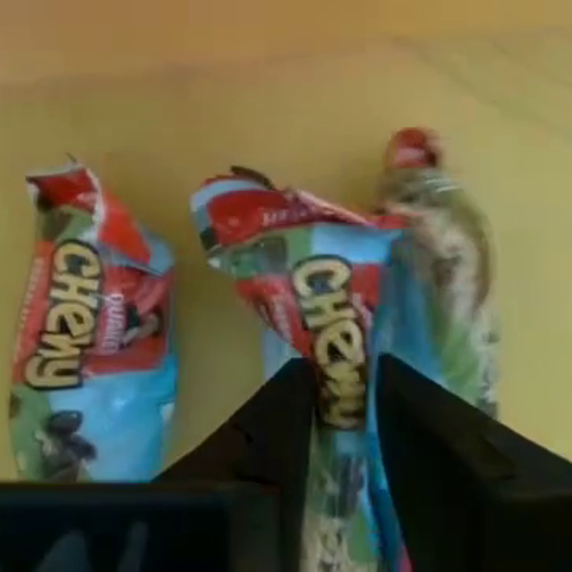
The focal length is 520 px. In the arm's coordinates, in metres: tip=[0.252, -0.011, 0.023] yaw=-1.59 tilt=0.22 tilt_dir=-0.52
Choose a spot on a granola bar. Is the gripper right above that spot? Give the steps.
Granola bar: pixel (329, 312)
Where the gripper would land: (341, 374)
Error right in the image ≈ -0.003 m
Error up in the image ≈ 0.015 m
Image right, in the arm's axes = (cos(yaw), sin(yaw)) = (cos(-1.59), sin(-1.59)) = (-0.019, -1.000)
Image up, in the arm's axes = (-sin(yaw), cos(yaw)) = (1.000, -0.019)
Move = error right * image right + error up * image up = -0.003 * (-0.019, -1.000) + 0.015 * (1.000, -0.019) = (0.015, 0.003) m
Goal = tip + move = (0.252, -0.011) + (0.015, 0.003) = (0.267, -0.008) m
Distance to move = sqrt(0.015^2 + 0.003^2) = 0.015 m
Lined up (within 0.02 m)? 0.015 < 0.02, so yes
